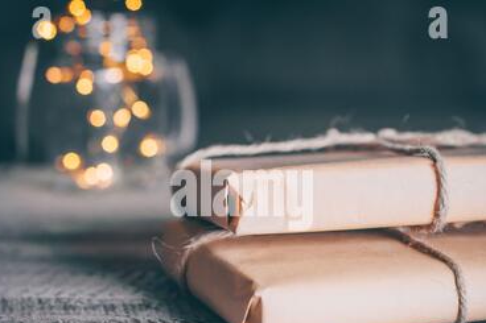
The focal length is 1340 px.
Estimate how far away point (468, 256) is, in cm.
50.7
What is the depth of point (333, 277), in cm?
48.8
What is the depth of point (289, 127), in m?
0.935
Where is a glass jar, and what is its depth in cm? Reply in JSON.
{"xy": [104, 102], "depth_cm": 80.5}
